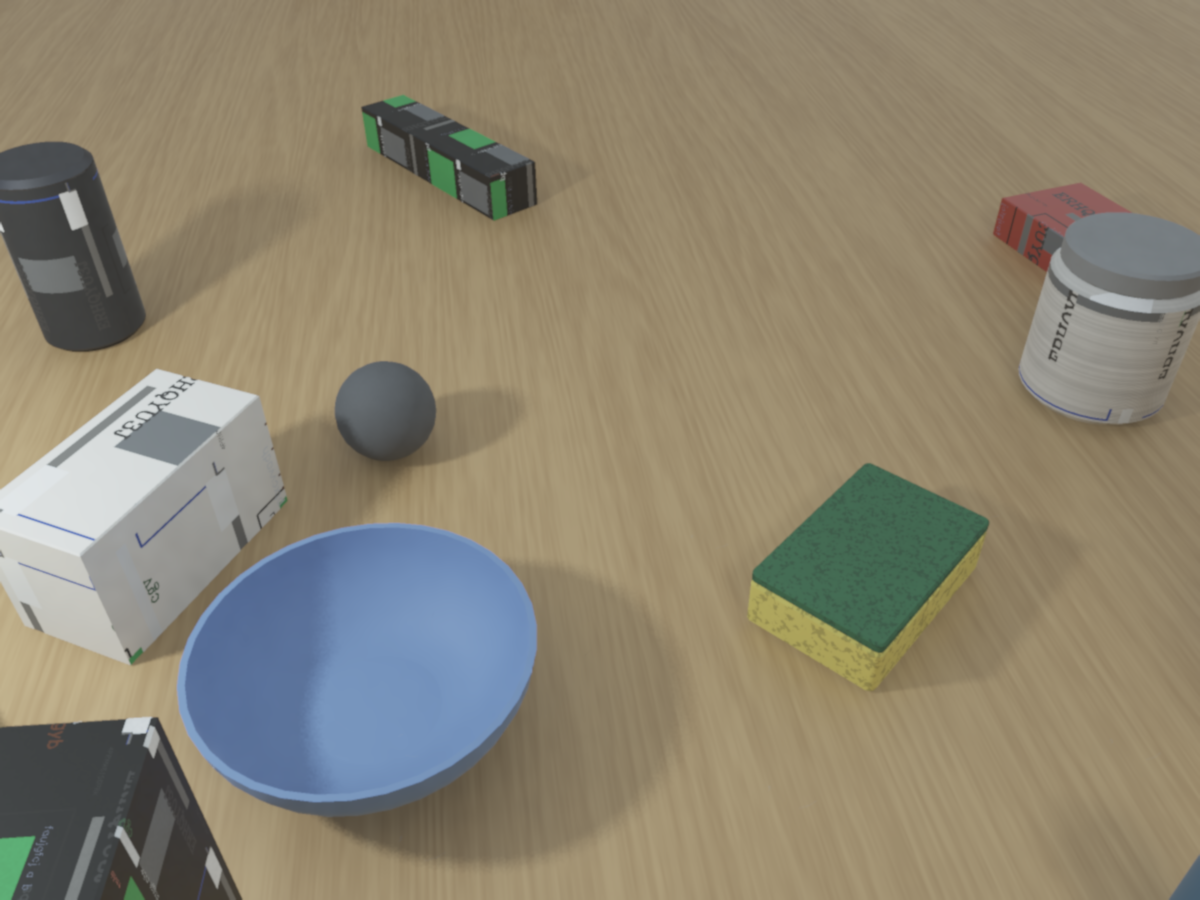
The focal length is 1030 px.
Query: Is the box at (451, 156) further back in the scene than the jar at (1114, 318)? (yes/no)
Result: Yes.
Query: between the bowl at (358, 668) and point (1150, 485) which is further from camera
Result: point (1150, 485)
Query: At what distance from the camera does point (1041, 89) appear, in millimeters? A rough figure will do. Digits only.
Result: 1038
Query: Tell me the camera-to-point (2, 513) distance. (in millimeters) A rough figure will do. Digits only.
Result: 456
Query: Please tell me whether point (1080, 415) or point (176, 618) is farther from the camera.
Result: point (1080, 415)
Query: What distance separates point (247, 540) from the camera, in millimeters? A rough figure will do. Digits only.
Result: 543
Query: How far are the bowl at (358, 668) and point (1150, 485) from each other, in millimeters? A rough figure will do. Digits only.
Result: 436
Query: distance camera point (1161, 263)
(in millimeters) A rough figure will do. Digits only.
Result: 560
